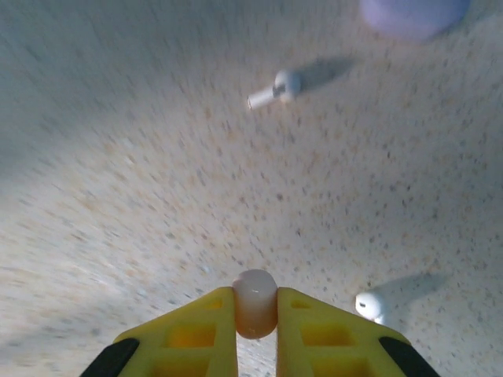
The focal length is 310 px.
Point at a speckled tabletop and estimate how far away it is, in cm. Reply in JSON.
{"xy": [141, 173], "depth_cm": 18.7}
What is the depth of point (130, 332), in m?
0.066
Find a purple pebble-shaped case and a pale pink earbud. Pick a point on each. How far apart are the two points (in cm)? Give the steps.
Purple pebble-shaped case: at (412, 14), depth: about 17.1 cm
Pale pink earbud: at (368, 304), depth: about 18.0 cm
Gap in the image plane: about 16.8 cm
Depth gap = 18.0 - 17.1 = 0.9 cm
Straight-line distance = sqrt(gap in the image plane^2 + depth gap^2) = sqrt(16.8^2 + 0.9^2) = 16.8 cm
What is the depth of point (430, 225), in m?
0.191
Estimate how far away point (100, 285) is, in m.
0.184
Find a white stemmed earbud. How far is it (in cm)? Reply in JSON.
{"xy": [276, 87], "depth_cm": 18.3}
